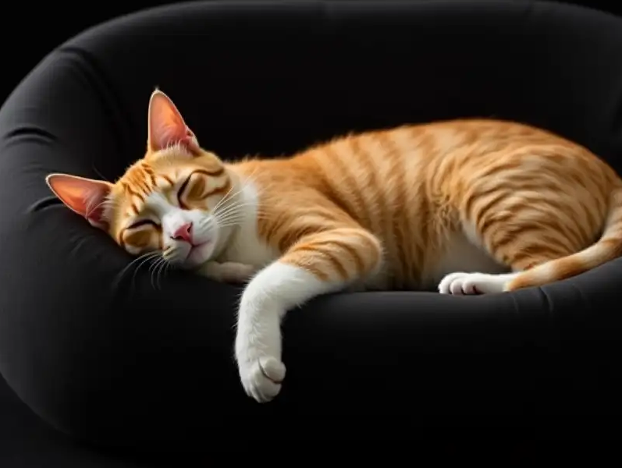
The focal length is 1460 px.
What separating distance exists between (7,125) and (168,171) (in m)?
0.55

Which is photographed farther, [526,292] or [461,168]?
[461,168]

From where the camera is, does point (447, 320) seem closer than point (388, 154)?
Yes

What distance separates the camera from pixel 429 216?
3116mm

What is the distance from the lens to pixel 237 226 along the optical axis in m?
2.89

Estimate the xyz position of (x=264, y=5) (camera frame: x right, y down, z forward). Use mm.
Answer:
(-119, -580, 3679)

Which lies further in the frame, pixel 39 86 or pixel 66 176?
pixel 39 86

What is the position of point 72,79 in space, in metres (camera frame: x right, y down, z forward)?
(-0.55, -0.36, 3.40)

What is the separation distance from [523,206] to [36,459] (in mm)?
1084

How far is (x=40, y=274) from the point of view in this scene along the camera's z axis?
280 centimetres

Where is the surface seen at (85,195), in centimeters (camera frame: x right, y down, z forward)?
(-43, -7, 283)

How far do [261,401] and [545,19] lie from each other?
1.51 m

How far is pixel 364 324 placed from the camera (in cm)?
260

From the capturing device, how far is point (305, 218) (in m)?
2.93

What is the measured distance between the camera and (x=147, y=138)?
325cm

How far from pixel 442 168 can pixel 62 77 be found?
3.01 ft

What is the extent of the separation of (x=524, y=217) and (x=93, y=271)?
0.86 meters

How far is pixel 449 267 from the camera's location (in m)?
3.09

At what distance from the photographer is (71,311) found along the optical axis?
2.74 metres

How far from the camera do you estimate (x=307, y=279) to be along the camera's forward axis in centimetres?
266

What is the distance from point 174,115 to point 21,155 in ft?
1.26
